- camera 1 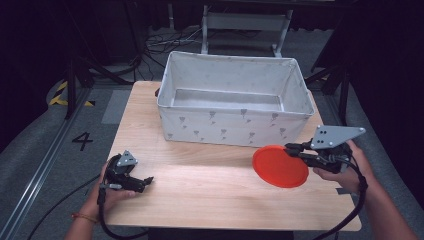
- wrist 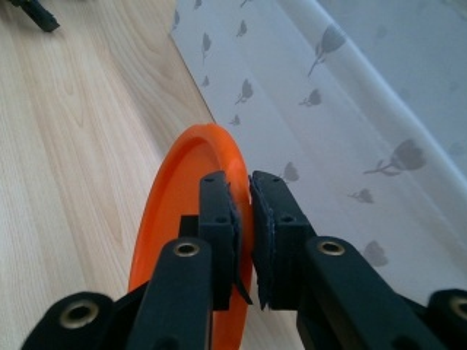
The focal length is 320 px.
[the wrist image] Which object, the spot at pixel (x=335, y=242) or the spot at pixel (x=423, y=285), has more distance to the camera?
spot at pixel (x=423, y=285)
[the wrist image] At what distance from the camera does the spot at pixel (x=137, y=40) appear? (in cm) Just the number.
43.7
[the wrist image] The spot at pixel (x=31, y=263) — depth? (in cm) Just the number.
26.2
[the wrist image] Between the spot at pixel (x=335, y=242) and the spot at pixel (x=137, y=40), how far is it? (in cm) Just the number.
44.5
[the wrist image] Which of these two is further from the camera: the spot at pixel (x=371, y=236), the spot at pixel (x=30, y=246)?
spot at pixel (x=30, y=246)
